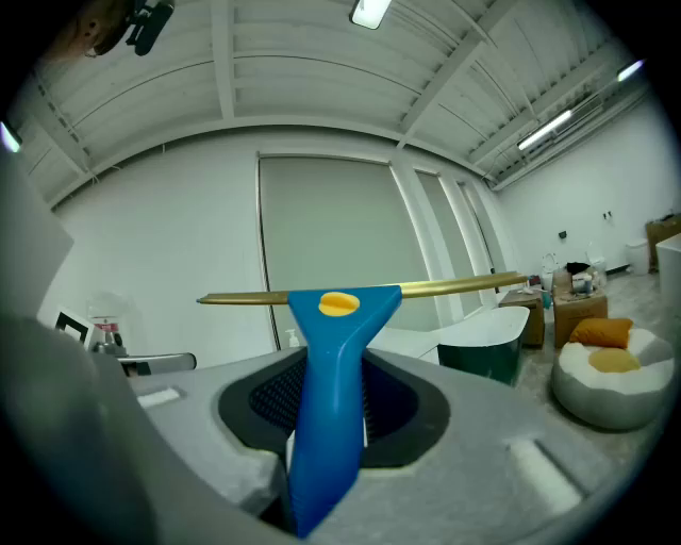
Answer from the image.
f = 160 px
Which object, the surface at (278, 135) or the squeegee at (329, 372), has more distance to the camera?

The surface at (278, 135).

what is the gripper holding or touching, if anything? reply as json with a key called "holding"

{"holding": "squeegee"}

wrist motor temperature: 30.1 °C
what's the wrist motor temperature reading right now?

30.1 °c

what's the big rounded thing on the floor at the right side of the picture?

it looks like a pale grey and white beanbag or pouf with cushions on it.

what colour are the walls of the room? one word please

white

